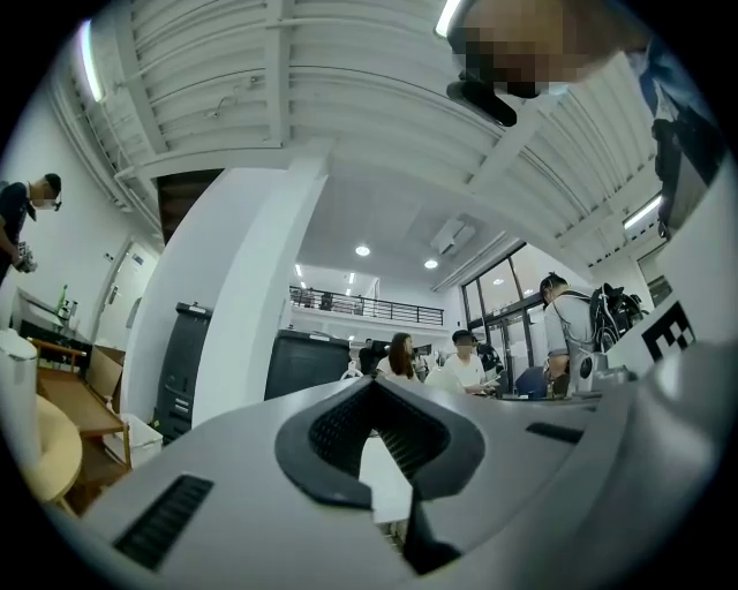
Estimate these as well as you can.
depth of the spot at pixel (344, 150)	120 cm
the spot at pixel (459, 220) observed depth	471 cm
the spot at pixel (525, 343) depth estimate	380 cm
the spot at pixel (298, 338) distance to camera	103 cm
farthest of the spot at pixel (311, 184) and the spot at pixel (512, 220)	The spot at pixel (512, 220)
dist the spot at pixel (525, 343) to the spot at pixel (482, 188)	474 cm
distance from the spot at pixel (298, 338) to the spot at pixel (512, 220)	233 cm
